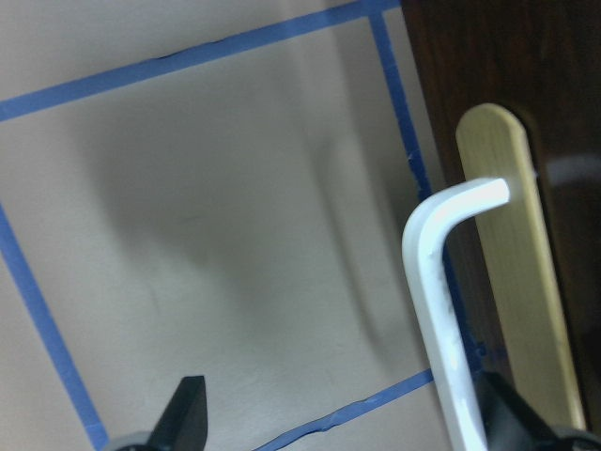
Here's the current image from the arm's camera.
Of the point at 412,17 and the point at 179,126, the more remote from the camera is the point at 179,126.
Of the point at 10,70 and the point at 403,406, the more remote from the camera is the point at 403,406.
Of the point at 245,237 and the point at 389,377, the more remote from the camera is the point at 389,377.
The estimated depth of the point at 423,196 from the camera is 29.7 cm.
